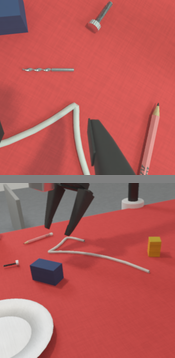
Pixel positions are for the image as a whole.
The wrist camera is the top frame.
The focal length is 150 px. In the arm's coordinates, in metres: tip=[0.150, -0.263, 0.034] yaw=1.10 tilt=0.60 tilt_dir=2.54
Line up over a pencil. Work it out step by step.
Pencil: pixel (150, 141)
Spot straight below the gripper: (49, 113)
Offset right in the image ≈ 0.116 m
Offset up in the image ≈ -0.035 m
Image right, in the arm's axes = (cos(yaw), sin(yaw)) = (cos(1.10), sin(1.10)) = (0.454, 0.891)
Image up, in the arm's axes = (-sin(yaw), cos(yaw)) = (-0.891, 0.454)
Move = offset right × image right + offset up × image up = 0.116 × (0.454, 0.891) + (-0.035) × (-0.891, 0.454) = (0.084, 0.087) m
Goal = tip + move = (0.150, -0.263) + (0.084, 0.087) = (0.234, -0.176) m
Distance to move = √(0.084² + 0.087²) = 0.121 m
Lined up before moving (within 0.02 m)? 0.121 ≥ 0.02, so no
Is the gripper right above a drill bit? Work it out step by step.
Drill bit: pixel (50, 69)
Spot straight below the gripper: (49, 113)
Offset right in the image ≈ 0.001 m
Offset up in the image ≈ 0.048 m
Image right, in the arm's axes = (cos(yaw), sin(yaw)) = (cos(1.10), sin(1.10)) = (0.454, 0.891)
Image up, in the arm's axes = (-sin(yaw), cos(yaw)) = (-0.891, 0.454)
Move = offset right × image right + offset up × image up = 0.001 × (0.454, 0.891) + 0.048 × (-0.891, 0.454) = (-0.042, 0.023) m
Goal = tip + move = (0.150, -0.263) + (-0.042, 0.023) = (0.108, -0.240) m
Distance to move = √((-0.042)² + 0.023²) = 0.048 m
Lined up (within 0.02 m)? 0.048 ≥ 0.02, so no
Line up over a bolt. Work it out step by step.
Bolt: pixel (95, 23)
Spot straight below the gripper: (49, 113)
Offset right in the image ≈ 0.051 m
Offset up in the image ≈ 0.098 m
Image right, in the arm's axes = (cos(yaw), sin(yaw)) = (cos(1.10), sin(1.10)) = (0.454, 0.891)
Image up, in the arm's axes = (-sin(yaw), cos(yaw)) = (-0.891, 0.454)
Move = offset right × image right + offset up × image up = 0.051 × (0.454, 0.891) + 0.098 × (-0.891, 0.454) = (-0.064, 0.090) m
Goal = tip + move = (0.150, -0.263) + (-0.064, 0.090) = (0.086, -0.173) m
Distance to move = √((-0.064)² + 0.090²) = 0.110 m
Lined up before moving (within 0.02 m)? 0.110 ≥ 0.02, so no
